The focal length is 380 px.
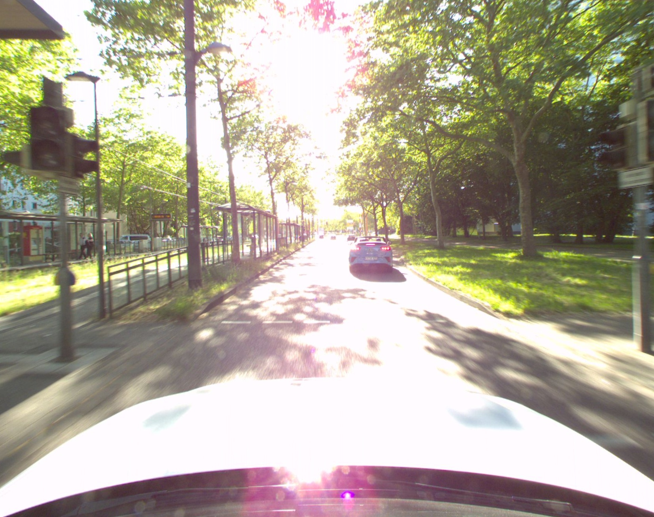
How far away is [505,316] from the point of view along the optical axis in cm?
714

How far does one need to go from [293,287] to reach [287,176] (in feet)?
87.7

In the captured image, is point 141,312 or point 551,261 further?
point 551,261

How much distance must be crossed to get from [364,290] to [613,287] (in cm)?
572

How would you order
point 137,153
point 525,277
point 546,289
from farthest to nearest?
point 137,153
point 525,277
point 546,289

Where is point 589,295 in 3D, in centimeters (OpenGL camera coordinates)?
(506, -69, -764)

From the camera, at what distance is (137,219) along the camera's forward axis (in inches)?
2629

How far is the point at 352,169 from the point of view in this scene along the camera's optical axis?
1483 inches

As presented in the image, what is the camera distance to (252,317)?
7.15 meters

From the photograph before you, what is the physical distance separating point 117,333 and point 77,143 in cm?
288

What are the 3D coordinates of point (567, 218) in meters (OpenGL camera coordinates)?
(15.77, 2.68, -25.61)

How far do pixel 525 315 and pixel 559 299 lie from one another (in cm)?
138

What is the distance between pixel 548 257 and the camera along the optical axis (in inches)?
658

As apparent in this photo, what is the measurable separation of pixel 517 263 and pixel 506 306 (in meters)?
8.03

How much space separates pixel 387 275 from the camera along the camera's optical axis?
1417 centimetres

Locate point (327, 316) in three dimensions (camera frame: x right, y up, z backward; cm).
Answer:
(-2, -105, -726)

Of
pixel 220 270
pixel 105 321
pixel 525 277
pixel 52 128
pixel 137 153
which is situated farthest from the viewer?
pixel 137 153

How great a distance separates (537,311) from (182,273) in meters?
8.69

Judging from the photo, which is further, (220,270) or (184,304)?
(220,270)

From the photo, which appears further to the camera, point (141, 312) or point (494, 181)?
point (494, 181)

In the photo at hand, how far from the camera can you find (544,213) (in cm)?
3005

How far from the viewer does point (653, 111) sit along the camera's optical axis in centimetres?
449

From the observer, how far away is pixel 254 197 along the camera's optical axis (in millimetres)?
75558
